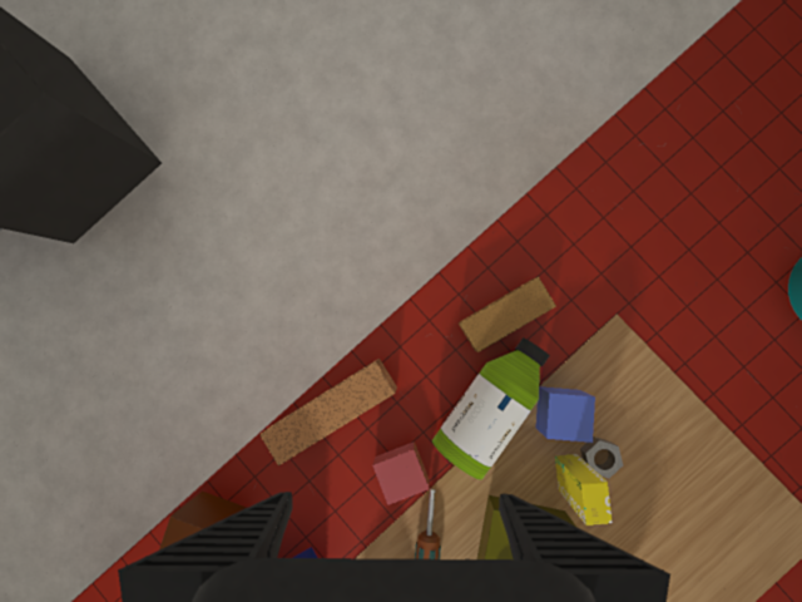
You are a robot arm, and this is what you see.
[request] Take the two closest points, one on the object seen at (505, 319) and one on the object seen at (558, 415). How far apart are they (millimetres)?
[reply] 64mm
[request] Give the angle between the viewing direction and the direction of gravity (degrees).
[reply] 3°
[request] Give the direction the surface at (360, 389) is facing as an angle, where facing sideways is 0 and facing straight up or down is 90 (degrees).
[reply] 90°
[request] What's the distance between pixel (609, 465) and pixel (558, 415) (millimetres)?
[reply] 84mm
